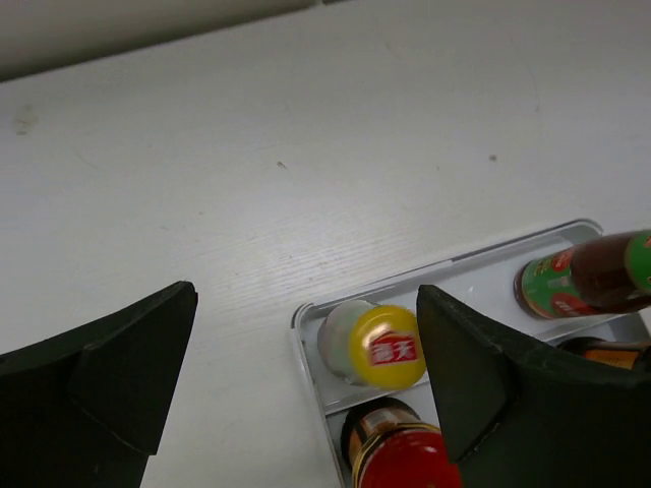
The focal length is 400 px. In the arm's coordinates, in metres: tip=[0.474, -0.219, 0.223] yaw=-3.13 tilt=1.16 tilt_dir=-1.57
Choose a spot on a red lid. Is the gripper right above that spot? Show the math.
Red lid: at (410, 460)
Going straight down, the gripper lands at: (306, 330)
Gap right in the picture ~ 0.052 m
Gap up in the picture ~ -0.071 m
Picture right, in the arm's axes = (cos(yaw), sin(yaw)) = (cos(-3.13), sin(-3.13)) = (-1.000, -0.012)
Picture up, in the arm's axes = (-sin(yaw), cos(yaw)) = (0.012, -1.000)
Move = gap right * picture right + gap up * picture up = 0.052 * (-1.000, -0.012) + (-0.071) * (0.012, -1.000) = (-0.053, 0.070) m
Goal = tip + move = (0.474, -0.219) + (-0.053, 0.070) = (0.421, -0.149) m
Length of the move = sqrt((-0.053)**2 + 0.070**2) = 0.088 m
Lined up (within 0.02 m)? 0.088 >= 0.02, so no
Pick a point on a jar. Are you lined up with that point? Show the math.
Jar: at (367, 341)
Going straight down, the gripper lands at: (306, 330)
Gap right in the picture ~ 0.025 m
Gap up in the picture ~ -0.016 m
Picture right, in the arm's axes = (cos(yaw), sin(yaw)) = (cos(-3.13), sin(-3.13)) = (-1.000, -0.012)
Picture up, in the arm's axes = (-sin(yaw), cos(yaw)) = (0.012, -1.000)
Move = gap right * picture right + gap up * picture up = 0.025 * (-1.000, -0.012) + (-0.016) * (0.012, -1.000) = (-0.025, 0.016) m
Goal = tip + move = (0.474, -0.219) + (-0.025, 0.016) = (0.449, -0.203) m
Length of the move = sqrt((-0.025)**2 + 0.016**2) = 0.030 m
Lined up (within 0.02 m)? 0.030 >= 0.02, so no
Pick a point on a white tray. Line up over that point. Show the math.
White tray: at (478, 277)
Going straight down, the gripper lands at: (306, 330)
Gap right in the picture ~ 0.152 m
Gap up in the picture ~ 0.048 m
Picture right, in the arm's axes = (cos(yaw), sin(yaw)) = (cos(-3.13), sin(-3.13)) = (-1.000, -0.012)
Picture up, in the arm's axes = (-sin(yaw), cos(yaw)) = (0.012, -1.000)
Move = gap right * picture right + gap up * picture up = 0.152 * (-1.000, -0.012) + 0.048 * (0.012, -1.000) = (-0.151, -0.050) m
Goal = tip + move = (0.474, -0.219) + (-0.151, -0.050) = (0.323, -0.269) m
Length of the move = sqrt((-0.151)**2 + (-0.050)**2) = 0.159 m
Lined up before moving (within 0.02 m)? 0.159 >= 0.02, so no
